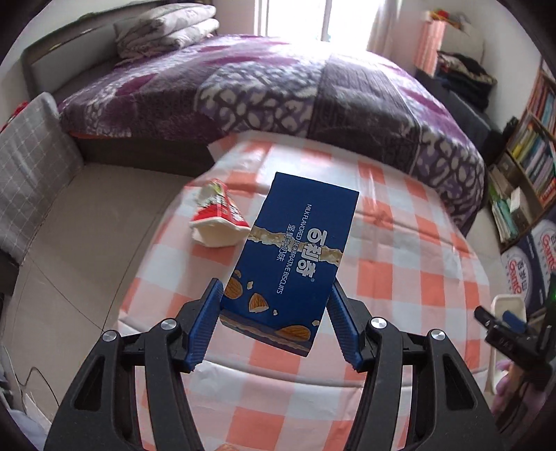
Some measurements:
the blue biscuit box aperture needed: 51 mm
